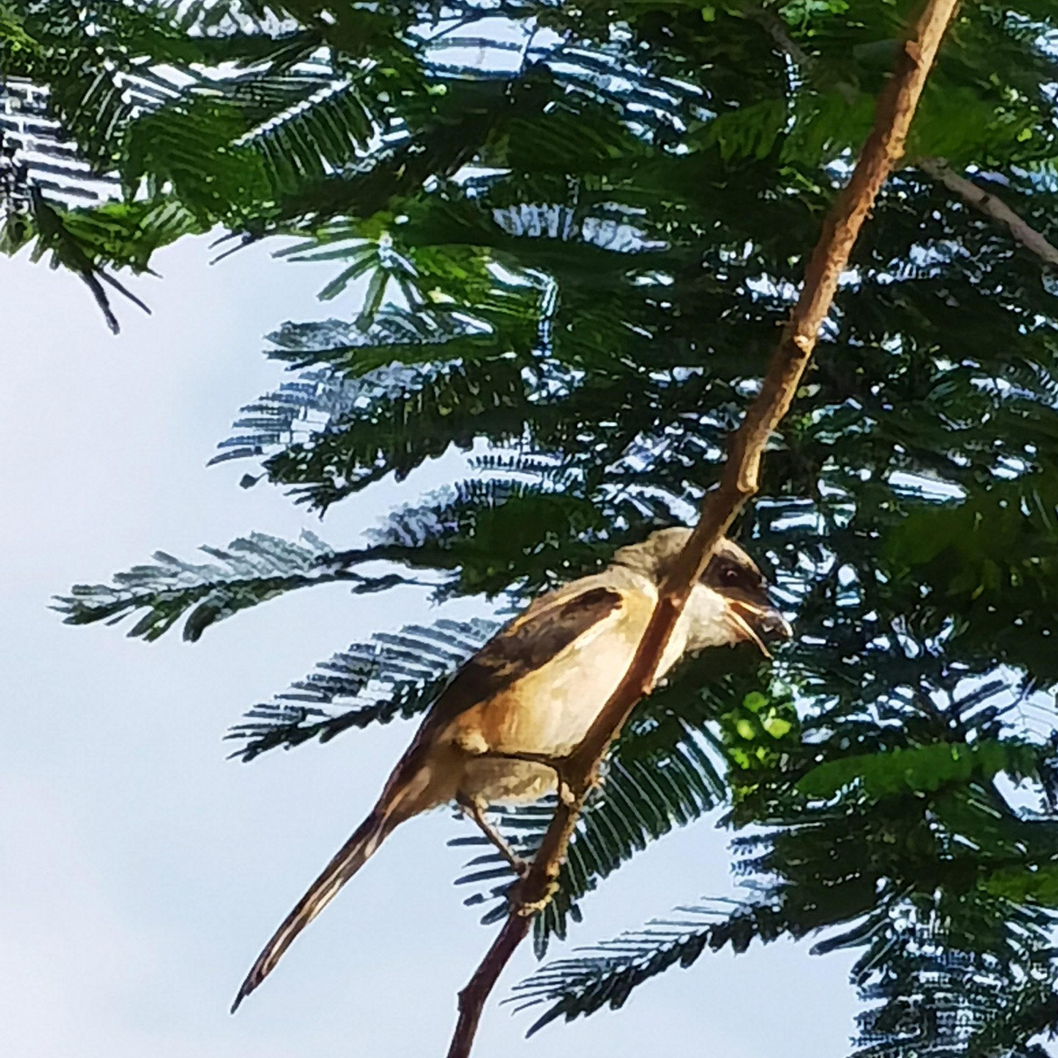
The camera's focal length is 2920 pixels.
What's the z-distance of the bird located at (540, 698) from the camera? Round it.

around 83 cm

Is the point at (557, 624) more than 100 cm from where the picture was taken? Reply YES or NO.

NO

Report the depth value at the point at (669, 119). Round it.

around 75 cm

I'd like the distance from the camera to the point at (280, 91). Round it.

around 73 cm

